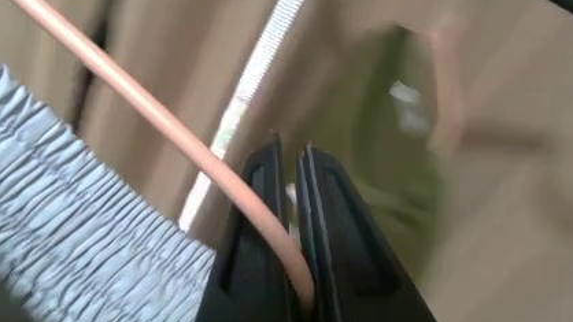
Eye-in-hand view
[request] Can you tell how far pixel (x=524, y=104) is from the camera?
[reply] 0.553 metres from the camera.
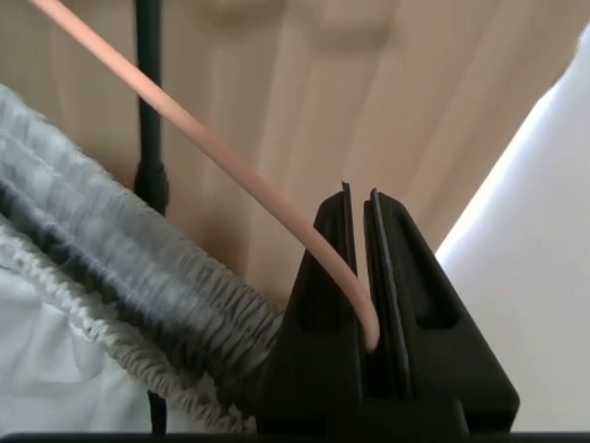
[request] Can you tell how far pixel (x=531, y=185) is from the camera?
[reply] 0.785 metres from the camera.
